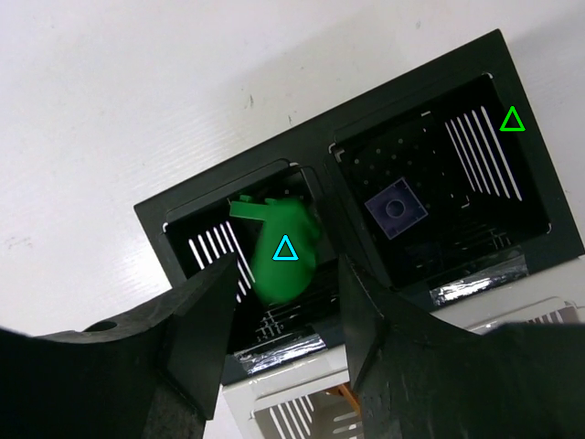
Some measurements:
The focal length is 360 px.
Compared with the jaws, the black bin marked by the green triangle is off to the right.
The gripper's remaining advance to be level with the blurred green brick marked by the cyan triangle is 3.9 cm.
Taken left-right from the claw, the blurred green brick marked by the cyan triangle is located 0.3 cm to the left.
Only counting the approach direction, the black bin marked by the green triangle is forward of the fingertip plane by 5.0 cm.
